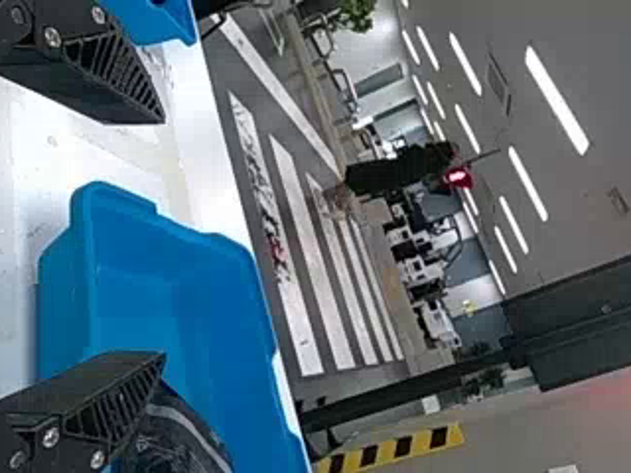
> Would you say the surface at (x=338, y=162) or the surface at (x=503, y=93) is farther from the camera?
The surface at (x=338, y=162).
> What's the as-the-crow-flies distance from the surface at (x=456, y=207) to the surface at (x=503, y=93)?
4.43 meters.
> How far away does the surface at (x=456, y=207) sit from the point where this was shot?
9.93 meters.
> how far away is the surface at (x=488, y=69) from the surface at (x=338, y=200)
2.75 meters.
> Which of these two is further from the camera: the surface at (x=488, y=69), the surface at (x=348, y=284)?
The surface at (x=488, y=69).
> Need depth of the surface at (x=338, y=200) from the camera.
6.13 meters.
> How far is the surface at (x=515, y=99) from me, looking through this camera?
5.48 meters.
